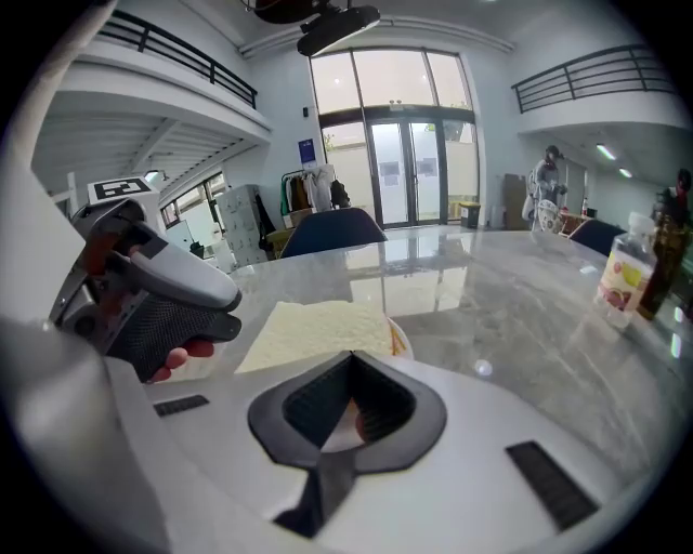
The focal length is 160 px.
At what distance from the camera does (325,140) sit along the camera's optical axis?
2882 millimetres

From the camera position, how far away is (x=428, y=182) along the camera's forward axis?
10.574 ft

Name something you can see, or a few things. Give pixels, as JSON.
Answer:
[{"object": "bread", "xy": [315, 327]}, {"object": "bottle", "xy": [619, 275]}]

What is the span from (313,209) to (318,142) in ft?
5.656

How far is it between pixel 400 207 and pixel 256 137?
3295 millimetres

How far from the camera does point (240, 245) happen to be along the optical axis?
10.612 feet

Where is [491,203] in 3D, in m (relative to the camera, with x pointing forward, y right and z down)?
(2.927, 3.234, -1.568)

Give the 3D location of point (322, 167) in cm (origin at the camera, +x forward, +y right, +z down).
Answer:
(270.3, -52.0, -193.5)

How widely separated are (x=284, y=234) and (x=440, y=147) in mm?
3716

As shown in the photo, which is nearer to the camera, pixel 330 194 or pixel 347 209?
pixel 347 209

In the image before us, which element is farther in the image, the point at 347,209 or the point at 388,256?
the point at 347,209

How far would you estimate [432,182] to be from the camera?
126.59 inches

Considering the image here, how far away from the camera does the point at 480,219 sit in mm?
3240

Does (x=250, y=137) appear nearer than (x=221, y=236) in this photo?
Yes

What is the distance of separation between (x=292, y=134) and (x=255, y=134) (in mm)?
759

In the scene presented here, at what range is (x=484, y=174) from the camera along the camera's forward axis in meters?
2.743

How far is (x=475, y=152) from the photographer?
2.762 m

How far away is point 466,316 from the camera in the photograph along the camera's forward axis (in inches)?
7.05
